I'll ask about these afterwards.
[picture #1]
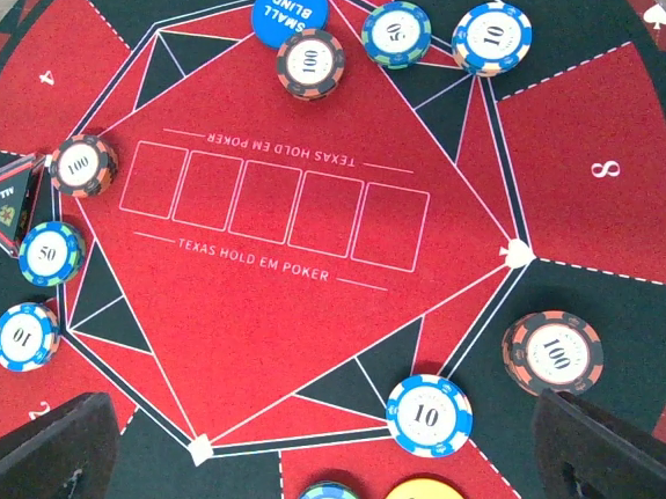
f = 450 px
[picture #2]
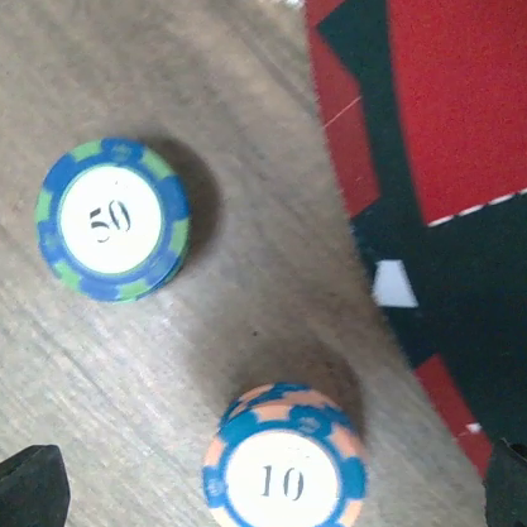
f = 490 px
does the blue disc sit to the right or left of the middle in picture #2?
left
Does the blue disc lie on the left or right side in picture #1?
left
